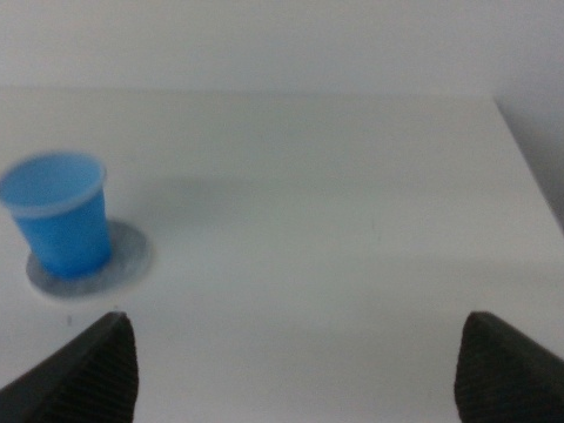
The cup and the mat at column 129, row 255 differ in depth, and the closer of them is the cup.
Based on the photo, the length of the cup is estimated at 0.087 m.
